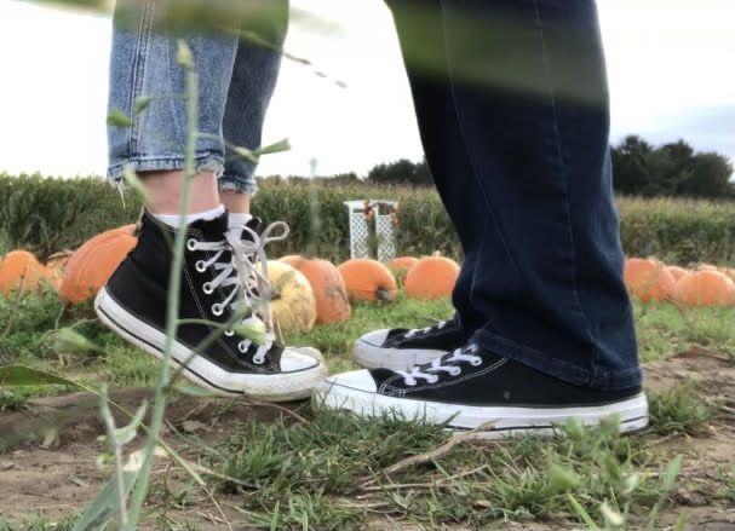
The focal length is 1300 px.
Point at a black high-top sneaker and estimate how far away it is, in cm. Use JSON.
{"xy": [480, 397], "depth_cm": 116.0}
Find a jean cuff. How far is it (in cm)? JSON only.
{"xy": [557, 364], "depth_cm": 115.7}
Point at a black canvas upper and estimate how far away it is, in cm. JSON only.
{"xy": [494, 386], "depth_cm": 116.4}
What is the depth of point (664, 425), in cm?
118.3
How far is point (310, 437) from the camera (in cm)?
109.0
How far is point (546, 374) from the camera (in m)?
1.161
